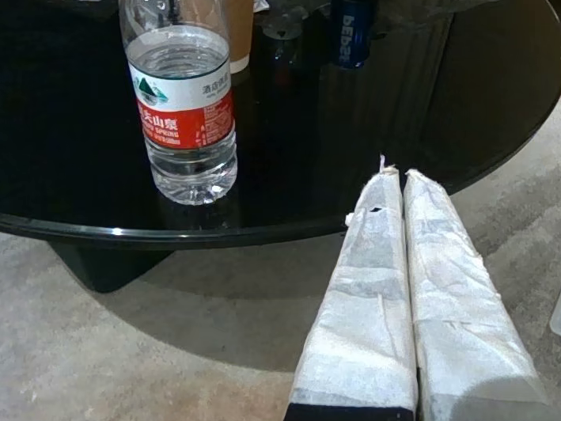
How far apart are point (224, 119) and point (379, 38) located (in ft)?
1.08

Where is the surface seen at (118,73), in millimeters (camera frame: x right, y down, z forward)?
(-162, -139, 546)

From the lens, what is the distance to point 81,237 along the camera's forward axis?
1.313 feet

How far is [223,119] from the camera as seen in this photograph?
367 millimetres

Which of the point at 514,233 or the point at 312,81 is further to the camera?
the point at 514,233

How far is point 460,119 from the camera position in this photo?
50.7 cm

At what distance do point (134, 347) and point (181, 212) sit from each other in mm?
476

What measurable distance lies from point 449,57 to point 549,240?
1.819ft

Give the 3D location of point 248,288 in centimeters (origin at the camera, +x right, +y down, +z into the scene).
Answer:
(-5.1, 13.4, 88.7)

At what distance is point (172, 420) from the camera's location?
73.8 cm

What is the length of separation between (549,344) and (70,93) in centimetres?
78.8

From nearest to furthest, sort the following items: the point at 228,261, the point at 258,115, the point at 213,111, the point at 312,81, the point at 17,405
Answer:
the point at 213,111
the point at 258,115
the point at 312,81
the point at 17,405
the point at 228,261

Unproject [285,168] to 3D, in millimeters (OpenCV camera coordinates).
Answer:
(5, -36, 451)

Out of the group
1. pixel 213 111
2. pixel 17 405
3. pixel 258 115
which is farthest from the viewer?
pixel 17 405

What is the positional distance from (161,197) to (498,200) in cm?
82.5

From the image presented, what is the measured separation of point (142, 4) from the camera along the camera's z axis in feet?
1.01

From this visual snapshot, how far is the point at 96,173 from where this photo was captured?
442 millimetres

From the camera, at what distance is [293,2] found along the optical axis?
66.7 cm

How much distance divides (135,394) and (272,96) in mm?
491

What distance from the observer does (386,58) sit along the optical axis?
58.6cm

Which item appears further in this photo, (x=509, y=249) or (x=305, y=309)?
(x=509, y=249)

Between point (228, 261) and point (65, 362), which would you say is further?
point (228, 261)

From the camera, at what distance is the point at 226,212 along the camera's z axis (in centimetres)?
41.3
